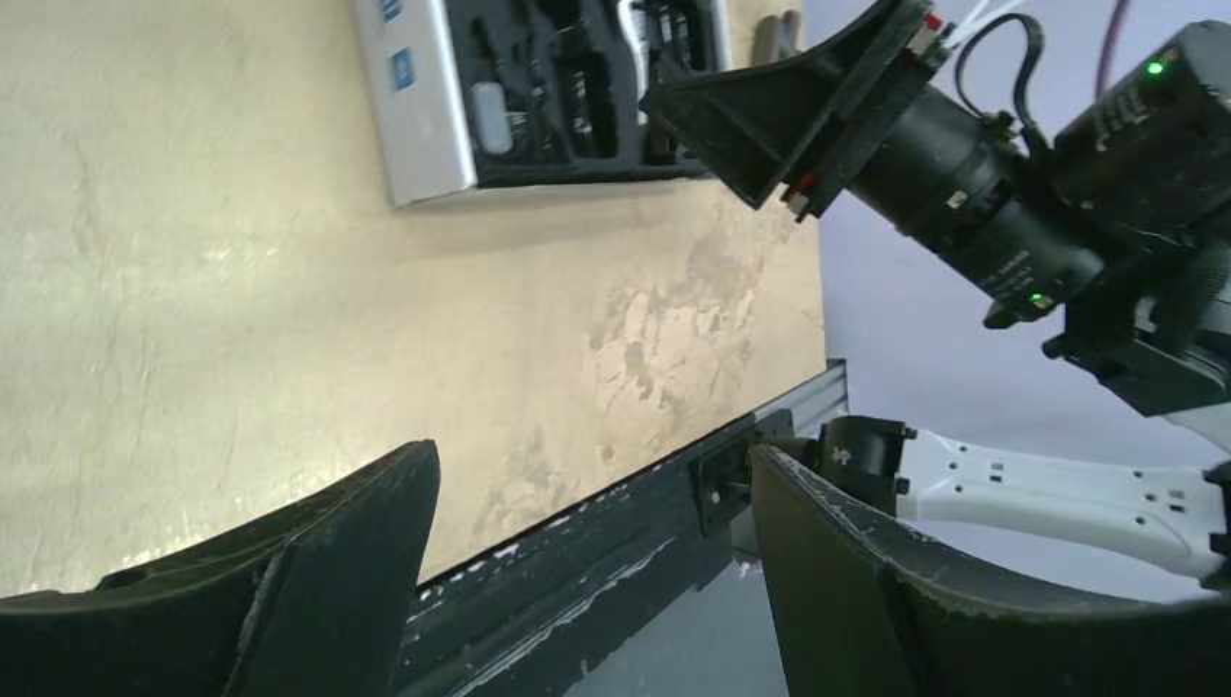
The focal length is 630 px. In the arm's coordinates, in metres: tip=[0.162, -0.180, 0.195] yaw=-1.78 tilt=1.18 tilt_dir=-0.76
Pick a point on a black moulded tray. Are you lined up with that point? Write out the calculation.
Black moulded tray: pixel (540, 50)
Spot straight below the gripper: (256, 425)
Error right in the image ≈ 0.105 m
Error up in the image ≈ 0.193 m
Image right, in the arm's axes = (cos(yaw), sin(yaw)) = (cos(-1.78), sin(-1.78)) = (-0.208, -0.978)
Image up, in the arm's axes = (-sin(yaw), cos(yaw)) = (0.978, -0.208)
Move = error right × image right + error up × image up = 0.105 × (-0.208, -0.978) + 0.193 × (0.978, -0.208) = (0.167, -0.143) m
Target = tip + move = (0.162, -0.180) + (0.167, -0.143) = (0.329, -0.323) m
Distance to move = √(0.167² + (-0.143)²) = 0.220 m
Lined up (within 0.02 m)? 0.220 ≥ 0.02, so no
